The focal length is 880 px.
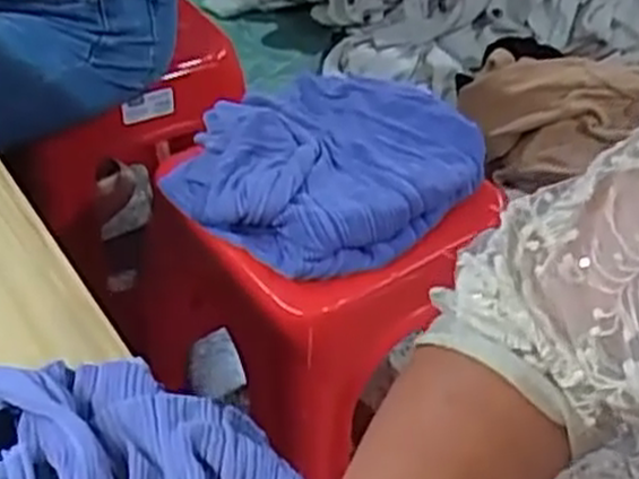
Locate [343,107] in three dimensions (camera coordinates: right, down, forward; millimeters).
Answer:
(26, -145, 971)

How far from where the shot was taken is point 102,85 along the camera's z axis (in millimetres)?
1011

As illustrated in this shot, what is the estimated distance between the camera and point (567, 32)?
1856mm

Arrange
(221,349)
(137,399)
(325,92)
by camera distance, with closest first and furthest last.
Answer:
(137,399) → (325,92) → (221,349)

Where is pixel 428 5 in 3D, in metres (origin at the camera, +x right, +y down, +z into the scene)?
(0.242, -0.523, 1.969)

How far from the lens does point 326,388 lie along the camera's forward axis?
0.90 metres

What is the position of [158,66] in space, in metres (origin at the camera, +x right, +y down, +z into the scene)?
(-0.192, -0.207, 1.051)

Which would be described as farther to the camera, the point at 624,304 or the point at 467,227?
the point at 467,227

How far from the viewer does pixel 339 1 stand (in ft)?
6.82

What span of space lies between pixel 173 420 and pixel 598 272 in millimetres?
228

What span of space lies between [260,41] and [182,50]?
978mm

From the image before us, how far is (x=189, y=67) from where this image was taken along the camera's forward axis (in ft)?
3.79

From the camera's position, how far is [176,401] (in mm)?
453

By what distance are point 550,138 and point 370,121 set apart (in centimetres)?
80.7

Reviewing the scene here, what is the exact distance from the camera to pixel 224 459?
43.2 cm

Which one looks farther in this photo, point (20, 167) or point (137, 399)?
point (20, 167)

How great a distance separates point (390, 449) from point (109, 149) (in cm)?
90.5

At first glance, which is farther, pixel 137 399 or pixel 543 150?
pixel 543 150

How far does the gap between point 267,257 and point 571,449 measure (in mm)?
540

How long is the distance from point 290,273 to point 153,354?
1.927 ft

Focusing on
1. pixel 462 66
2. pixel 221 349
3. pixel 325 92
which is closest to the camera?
pixel 325 92

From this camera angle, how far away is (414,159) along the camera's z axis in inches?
35.40

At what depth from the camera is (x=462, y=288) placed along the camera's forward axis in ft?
1.25
